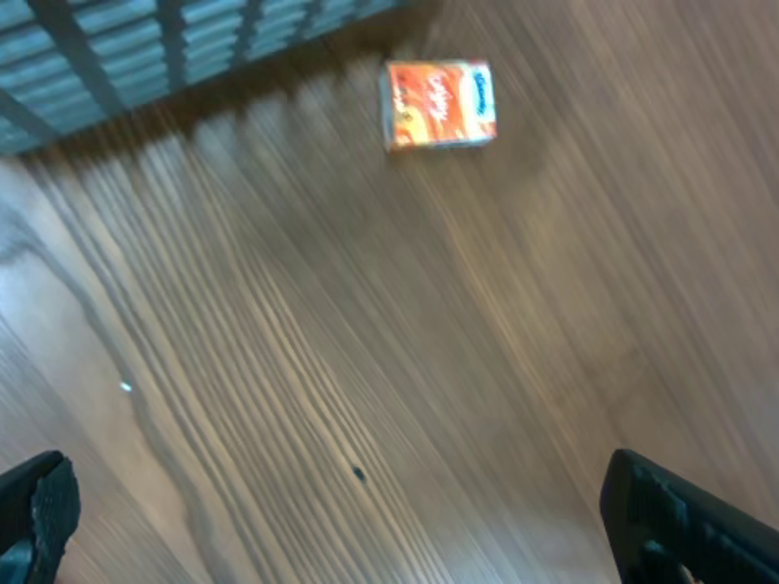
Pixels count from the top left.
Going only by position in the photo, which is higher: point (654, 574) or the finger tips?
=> the finger tips
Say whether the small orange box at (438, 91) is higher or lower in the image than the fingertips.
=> higher
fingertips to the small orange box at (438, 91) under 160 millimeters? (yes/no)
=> no
